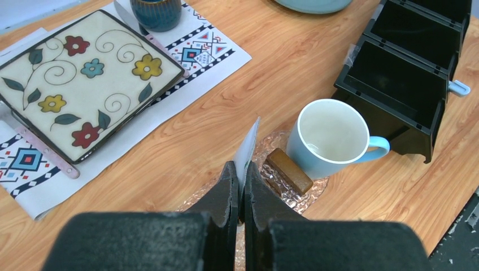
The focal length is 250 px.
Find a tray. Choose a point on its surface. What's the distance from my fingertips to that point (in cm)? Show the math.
Where the fingertips would meet: pixel (241, 166), depth: about 14.9 cm
Tray: pixel (80, 83), depth: about 37.7 cm
Forward = object depth - fingertip depth = 37.7 - 14.9 = 22.8 cm
Right of the fingertips: about -25.4 cm
Down from the fingertips: about -10.3 cm
Distance = sqrt(forward^2 + right^2 + down^2) = sqrt(22.8^2 + (-25.4)^2 + (-10.3)^2) = 35.7 cm
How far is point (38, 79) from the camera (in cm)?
37.3
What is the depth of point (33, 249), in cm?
29.3
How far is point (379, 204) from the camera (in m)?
0.354
